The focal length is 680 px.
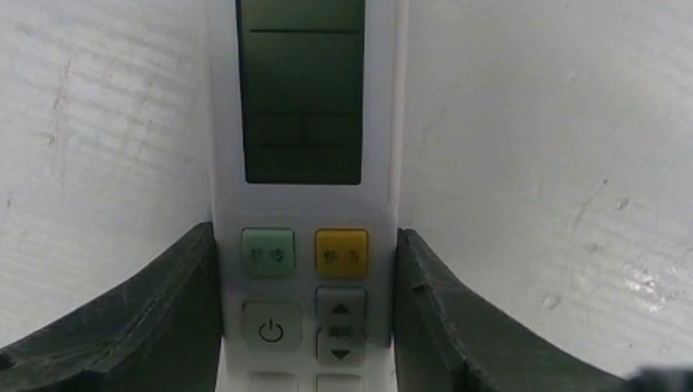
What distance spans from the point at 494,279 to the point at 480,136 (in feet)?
0.121

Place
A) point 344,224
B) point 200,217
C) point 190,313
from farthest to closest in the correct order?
point 200,217 → point 344,224 → point 190,313

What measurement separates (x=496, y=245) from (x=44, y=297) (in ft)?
0.344

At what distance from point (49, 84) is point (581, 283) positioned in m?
0.126

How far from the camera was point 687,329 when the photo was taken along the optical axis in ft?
0.557

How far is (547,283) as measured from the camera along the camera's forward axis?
0.161 m

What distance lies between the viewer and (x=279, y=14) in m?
0.106

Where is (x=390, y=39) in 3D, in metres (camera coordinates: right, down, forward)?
(0.007, -0.025, 0.109)

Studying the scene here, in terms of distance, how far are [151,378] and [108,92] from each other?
7.1 cm

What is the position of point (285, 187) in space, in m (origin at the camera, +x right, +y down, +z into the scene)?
(-0.011, -0.002, 0.122)

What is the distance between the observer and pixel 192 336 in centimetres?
10.6

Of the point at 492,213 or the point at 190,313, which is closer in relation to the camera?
the point at 190,313

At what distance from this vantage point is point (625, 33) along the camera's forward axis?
13.4cm

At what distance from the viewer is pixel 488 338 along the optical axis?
86 millimetres

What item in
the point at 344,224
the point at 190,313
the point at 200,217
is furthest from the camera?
the point at 200,217

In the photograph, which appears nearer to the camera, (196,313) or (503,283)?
(196,313)

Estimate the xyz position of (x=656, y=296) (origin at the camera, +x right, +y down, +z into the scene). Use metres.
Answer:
(0.075, 0.024, 0.164)

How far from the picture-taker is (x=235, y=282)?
13.4 cm

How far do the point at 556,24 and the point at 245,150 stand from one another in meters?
0.066

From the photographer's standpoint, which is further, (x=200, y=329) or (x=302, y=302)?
(x=302, y=302)

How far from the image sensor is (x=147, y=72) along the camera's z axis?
0.132m

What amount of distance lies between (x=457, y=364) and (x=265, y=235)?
0.059 m

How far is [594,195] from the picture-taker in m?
0.150
